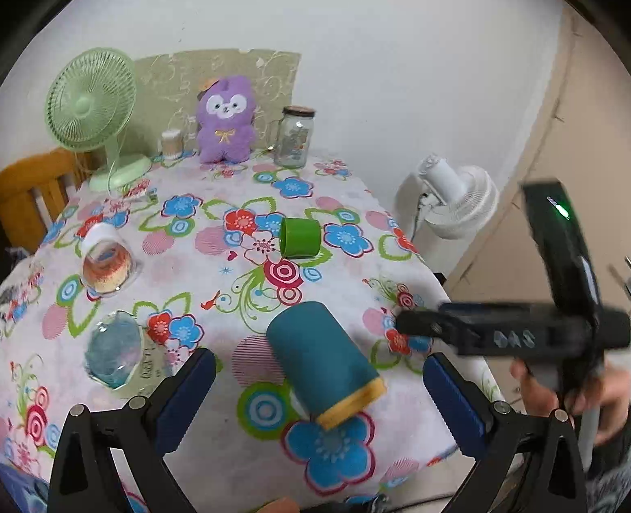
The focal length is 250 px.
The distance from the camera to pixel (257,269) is 30.9cm.
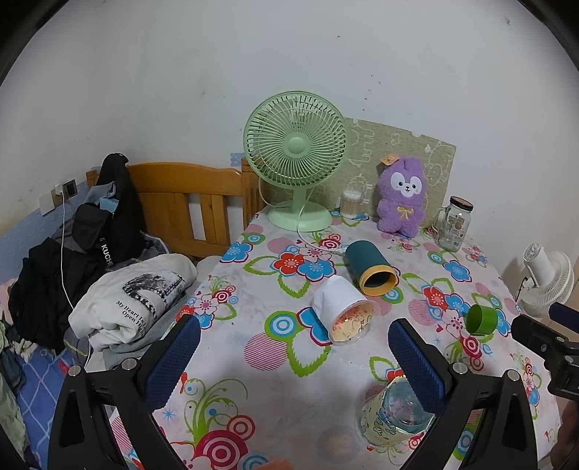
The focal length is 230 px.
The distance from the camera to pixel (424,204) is 61.7cm.
